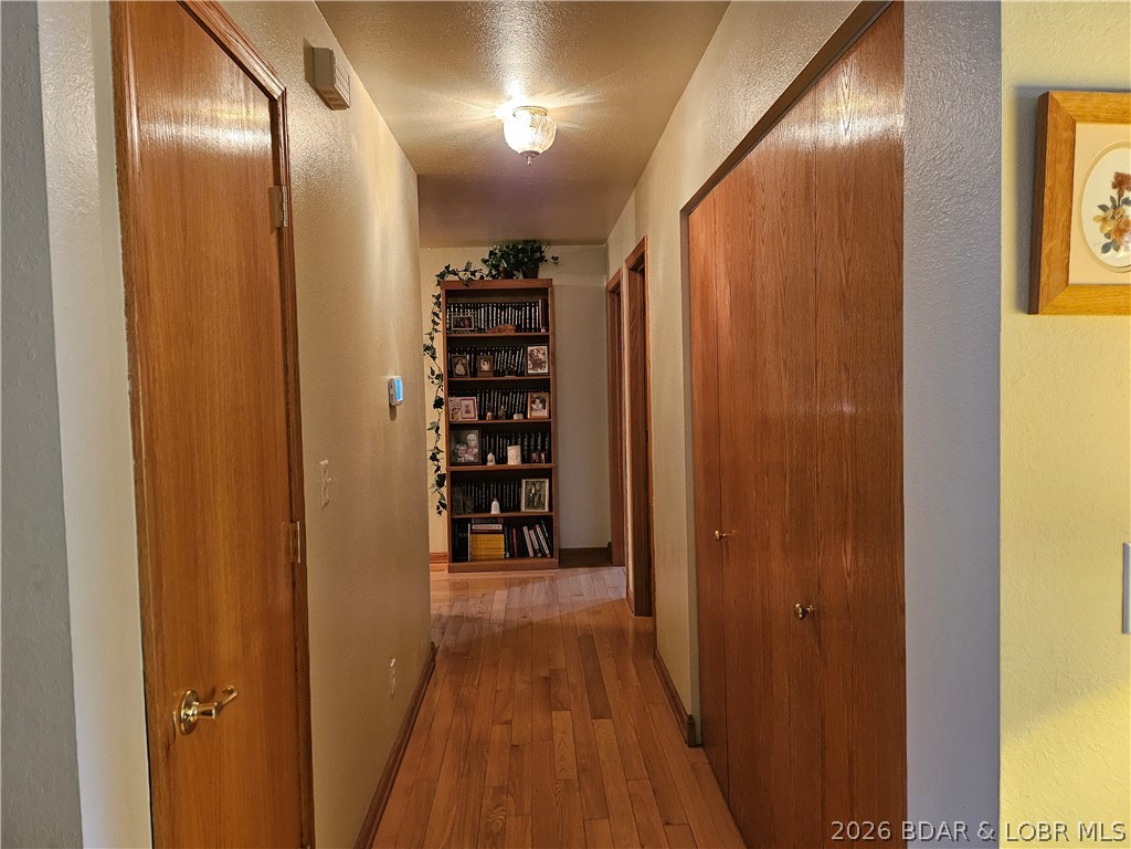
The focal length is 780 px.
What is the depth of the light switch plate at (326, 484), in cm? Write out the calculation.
Edges: (323, 459), (324, 508)
Real size ≈ 12.7 cm
Size in the image = √((324 − 323)² + (508 − 459)²) = 49 px
Depth = focal length × real size ÷ size in the image = 780 × 12.7 ÷ 49 = 202.2 cm
